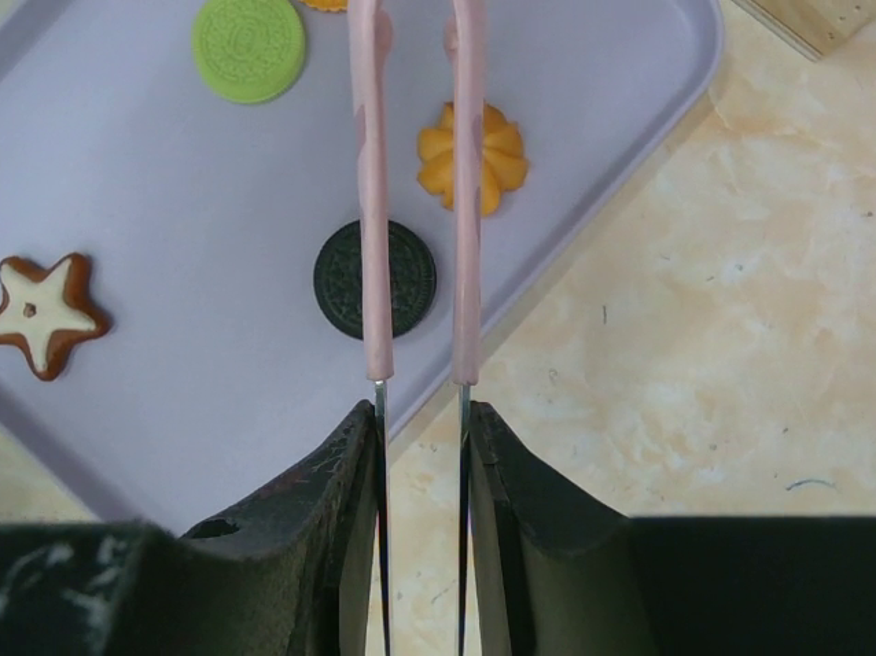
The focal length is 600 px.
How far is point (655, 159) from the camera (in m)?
0.234
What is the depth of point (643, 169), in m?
0.234
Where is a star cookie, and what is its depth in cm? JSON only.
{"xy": [48, 319], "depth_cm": 22.6}
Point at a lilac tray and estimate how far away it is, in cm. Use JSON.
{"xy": [77, 151], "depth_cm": 23.7}
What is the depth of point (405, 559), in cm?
23.4
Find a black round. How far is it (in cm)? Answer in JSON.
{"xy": [408, 254], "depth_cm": 22.1}
